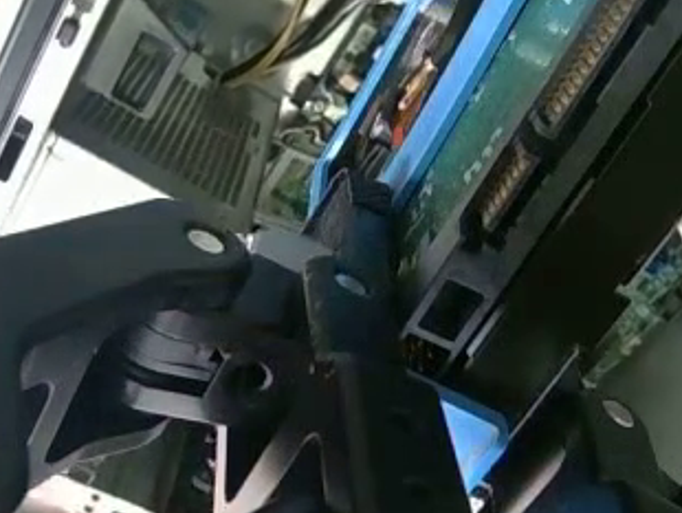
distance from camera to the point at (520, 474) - 124 mm
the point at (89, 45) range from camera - 292 mm
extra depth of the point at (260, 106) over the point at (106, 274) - 349 mm
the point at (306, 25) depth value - 437 mm
